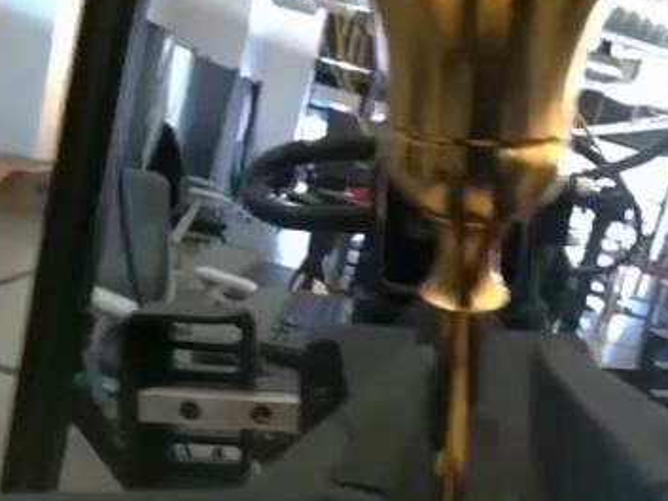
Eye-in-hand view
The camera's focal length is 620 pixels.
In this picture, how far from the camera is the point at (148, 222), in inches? Maybe 94.8 in.
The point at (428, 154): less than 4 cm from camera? no
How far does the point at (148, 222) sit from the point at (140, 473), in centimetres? Around 231.0 cm, point to point.
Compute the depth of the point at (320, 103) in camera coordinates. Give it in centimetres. I'd estimate 507.0 cm.
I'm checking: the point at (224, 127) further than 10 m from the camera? no
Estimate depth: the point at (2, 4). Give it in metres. That's 5.132 m.
